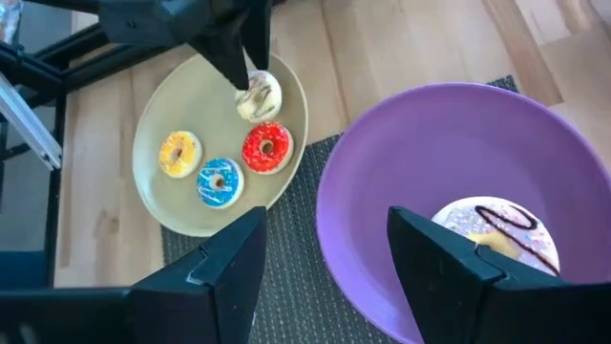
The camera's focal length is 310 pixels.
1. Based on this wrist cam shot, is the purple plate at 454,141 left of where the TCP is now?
no
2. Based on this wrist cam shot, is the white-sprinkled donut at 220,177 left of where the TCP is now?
yes
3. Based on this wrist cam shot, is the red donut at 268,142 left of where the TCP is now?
yes
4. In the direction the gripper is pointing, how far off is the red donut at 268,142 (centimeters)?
18.6 centimeters.
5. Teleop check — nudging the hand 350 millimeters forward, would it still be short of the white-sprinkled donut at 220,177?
no
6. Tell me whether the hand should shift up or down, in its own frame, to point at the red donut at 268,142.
It's down in the gripper's frame.
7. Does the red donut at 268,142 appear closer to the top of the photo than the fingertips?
Yes.
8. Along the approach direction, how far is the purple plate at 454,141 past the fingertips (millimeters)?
149 millimeters or so.
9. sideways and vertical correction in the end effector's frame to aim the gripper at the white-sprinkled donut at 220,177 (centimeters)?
It's 9.1 centimeters left and 5.3 centimeters down.
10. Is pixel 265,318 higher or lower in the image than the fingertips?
In the image, pixel 265,318 appears lower than the fingertips.
